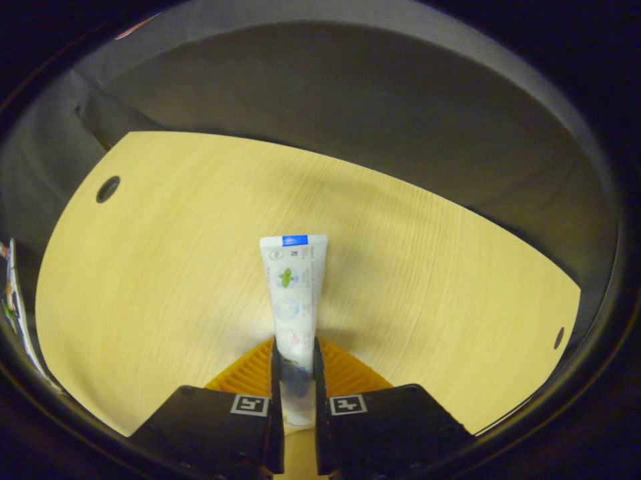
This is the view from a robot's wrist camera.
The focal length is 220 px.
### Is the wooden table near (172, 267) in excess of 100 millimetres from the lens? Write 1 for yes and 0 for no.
1

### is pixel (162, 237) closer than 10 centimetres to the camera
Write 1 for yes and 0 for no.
0

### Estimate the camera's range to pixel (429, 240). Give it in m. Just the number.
0.203

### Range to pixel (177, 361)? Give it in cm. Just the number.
15.6

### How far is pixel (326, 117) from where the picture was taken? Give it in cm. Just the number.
17.9

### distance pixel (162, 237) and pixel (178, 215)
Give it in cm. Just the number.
3.8

